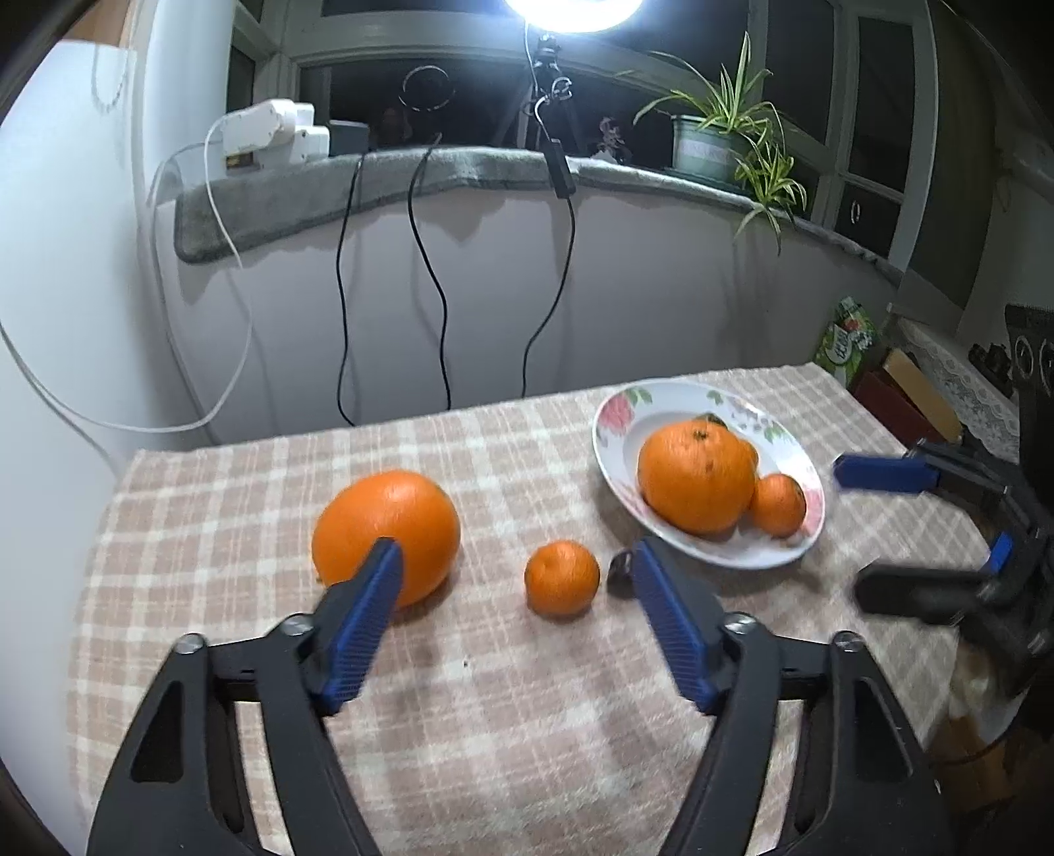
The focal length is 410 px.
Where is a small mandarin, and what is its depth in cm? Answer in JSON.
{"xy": [562, 578], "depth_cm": 18.0}
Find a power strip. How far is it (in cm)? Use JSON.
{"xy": [271, 132], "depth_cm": 24.7}
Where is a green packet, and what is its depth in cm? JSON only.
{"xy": [847, 340], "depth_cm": 67.0}
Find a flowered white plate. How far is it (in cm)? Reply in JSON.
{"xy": [616, 455], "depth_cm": 25.8}
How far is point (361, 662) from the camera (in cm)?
7.5
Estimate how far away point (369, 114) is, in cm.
79.3
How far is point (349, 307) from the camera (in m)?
0.405
